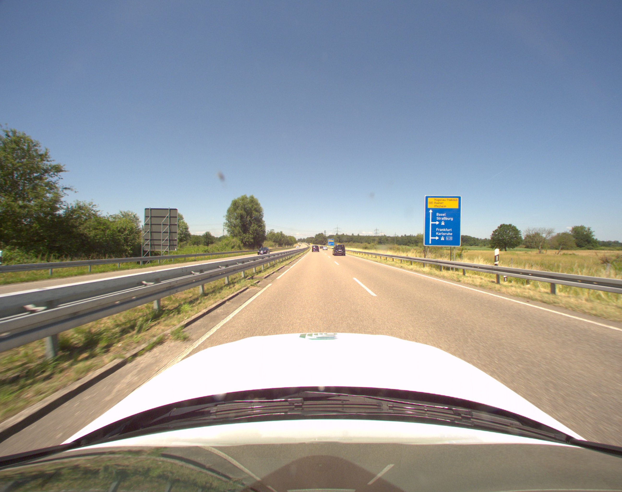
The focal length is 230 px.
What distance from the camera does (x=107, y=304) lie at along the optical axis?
141 inches

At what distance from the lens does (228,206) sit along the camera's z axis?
62557 millimetres

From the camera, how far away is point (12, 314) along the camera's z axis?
9.36 feet

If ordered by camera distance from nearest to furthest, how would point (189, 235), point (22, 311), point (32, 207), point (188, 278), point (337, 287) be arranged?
1. point (22, 311)
2. point (188, 278)
3. point (337, 287)
4. point (32, 207)
5. point (189, 235)

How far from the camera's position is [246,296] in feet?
23.4

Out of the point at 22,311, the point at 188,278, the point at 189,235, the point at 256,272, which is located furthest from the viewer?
the point at 189,235

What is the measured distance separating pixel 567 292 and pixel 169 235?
2711cm

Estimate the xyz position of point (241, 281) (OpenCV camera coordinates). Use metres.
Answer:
(-2.87, 1.40, 9.04)

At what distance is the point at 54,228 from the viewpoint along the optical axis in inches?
631

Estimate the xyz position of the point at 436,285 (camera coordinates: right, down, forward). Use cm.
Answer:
(451, 152, 867)

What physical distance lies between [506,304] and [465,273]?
235 inches

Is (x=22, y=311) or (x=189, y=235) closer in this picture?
(x=22, y=311)

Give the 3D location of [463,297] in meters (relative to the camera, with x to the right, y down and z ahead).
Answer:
(4.26, 1.50, 6.67)

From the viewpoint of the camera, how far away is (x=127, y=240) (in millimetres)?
23522

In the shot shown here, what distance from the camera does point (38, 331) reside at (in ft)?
8.66

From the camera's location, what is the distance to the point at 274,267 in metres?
15.8

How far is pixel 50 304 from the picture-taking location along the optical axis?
3171 millimetres

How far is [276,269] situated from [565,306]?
1185 cm

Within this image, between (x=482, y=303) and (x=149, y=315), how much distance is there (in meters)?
7.81

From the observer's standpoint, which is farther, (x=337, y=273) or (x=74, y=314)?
(x=337, y=273)

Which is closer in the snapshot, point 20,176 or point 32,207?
point 32,207

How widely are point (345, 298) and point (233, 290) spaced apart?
11.6 feet

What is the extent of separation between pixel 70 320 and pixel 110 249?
2187 cm
